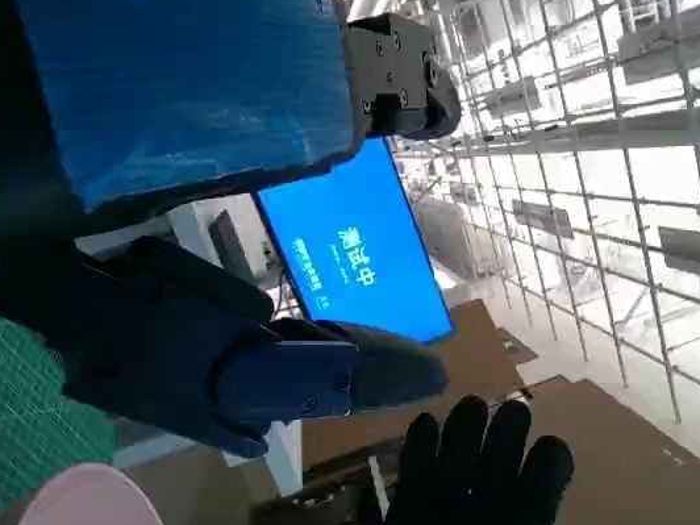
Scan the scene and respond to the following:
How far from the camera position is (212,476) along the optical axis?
2.402m

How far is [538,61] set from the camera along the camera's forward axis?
4.102 metres

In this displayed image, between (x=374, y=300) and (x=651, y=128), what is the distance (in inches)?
100.10

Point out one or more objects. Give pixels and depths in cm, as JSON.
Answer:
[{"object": "blue screen", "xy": [359, 250], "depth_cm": 124.9}]

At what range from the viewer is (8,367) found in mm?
414

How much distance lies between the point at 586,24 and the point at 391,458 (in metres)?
3.181

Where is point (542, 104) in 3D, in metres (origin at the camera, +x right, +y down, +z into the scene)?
(1.616, -1.323, 4.256)

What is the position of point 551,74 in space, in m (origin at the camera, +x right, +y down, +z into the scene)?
(1.587, -1.478, 3.982)

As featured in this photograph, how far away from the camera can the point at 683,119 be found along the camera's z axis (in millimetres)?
2688

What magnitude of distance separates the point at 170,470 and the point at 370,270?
1.345 m

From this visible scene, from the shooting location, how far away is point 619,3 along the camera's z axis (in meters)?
3.026

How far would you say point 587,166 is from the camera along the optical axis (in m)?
4.015

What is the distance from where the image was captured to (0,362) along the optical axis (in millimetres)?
407

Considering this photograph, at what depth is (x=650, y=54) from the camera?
284.9 cm

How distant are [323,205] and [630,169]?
9.922 ft

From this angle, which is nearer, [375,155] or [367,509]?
[375,155]

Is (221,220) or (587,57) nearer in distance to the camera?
(221,220)

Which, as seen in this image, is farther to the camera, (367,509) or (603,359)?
(603,359)
